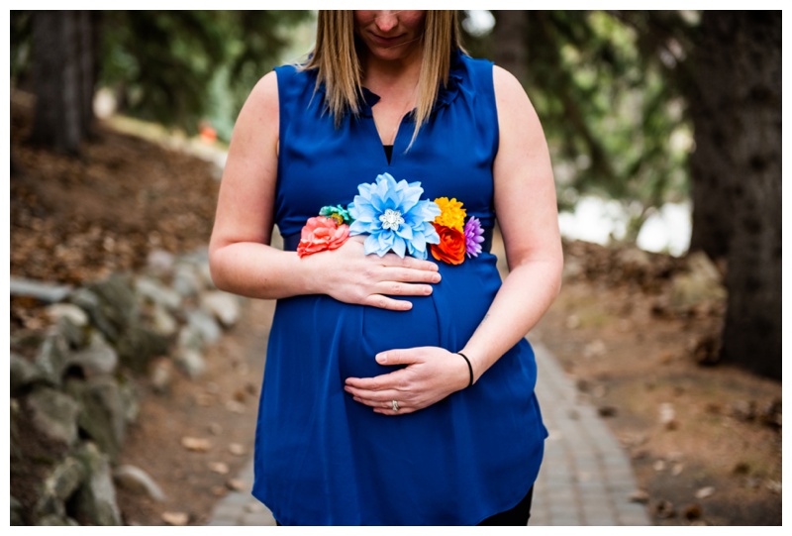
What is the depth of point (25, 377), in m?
4.26
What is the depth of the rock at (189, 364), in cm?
646.5
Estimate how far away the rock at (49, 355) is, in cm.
463.3
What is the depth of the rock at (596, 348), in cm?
778.1
